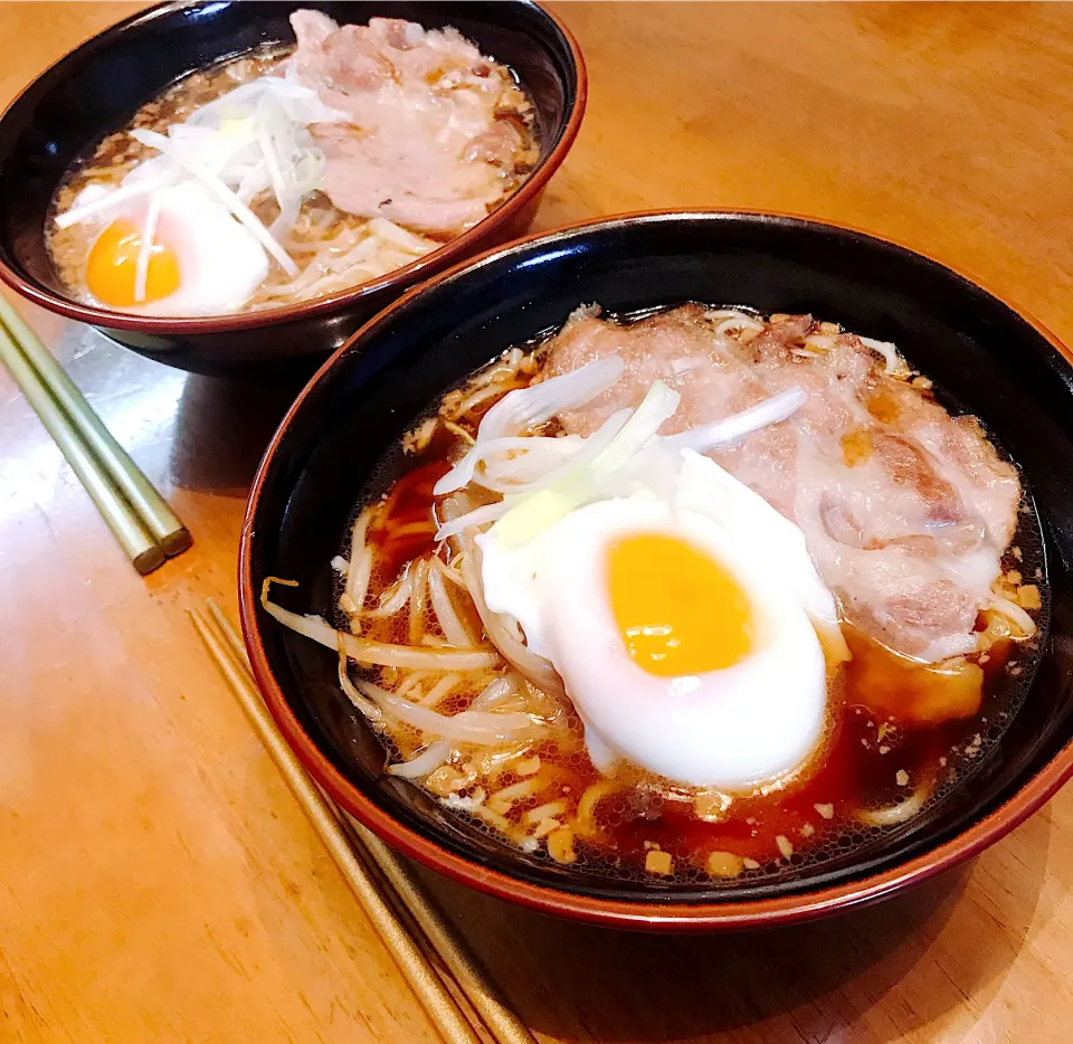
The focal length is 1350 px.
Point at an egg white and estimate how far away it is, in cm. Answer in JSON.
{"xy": [683, 709], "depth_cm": 28.9}
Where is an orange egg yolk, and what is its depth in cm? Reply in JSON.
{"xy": [676, 606], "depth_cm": 29.8}
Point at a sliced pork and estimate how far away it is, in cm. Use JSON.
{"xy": [832, 462], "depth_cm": 33.4}
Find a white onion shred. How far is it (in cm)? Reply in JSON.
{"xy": [533, 411], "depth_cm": 35.2}
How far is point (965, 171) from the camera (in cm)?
44.1
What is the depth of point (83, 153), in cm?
47.2
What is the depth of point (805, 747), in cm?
29.5
